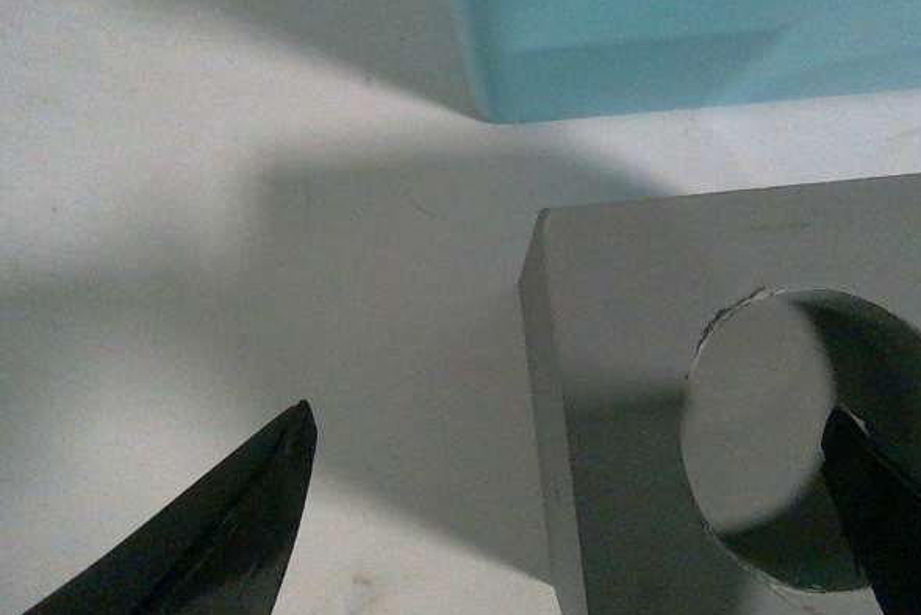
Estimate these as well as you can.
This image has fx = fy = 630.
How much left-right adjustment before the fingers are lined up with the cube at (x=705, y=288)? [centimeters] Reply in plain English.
The off-center distance of the cube at (x=705, y=288) from the gripper centerline is 2.7 cm right.
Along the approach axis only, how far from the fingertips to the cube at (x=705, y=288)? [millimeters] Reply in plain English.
Projected onto the approach axis, the distance from the fingertips to the cube at (x=705, y=288) comes to 17 mm.
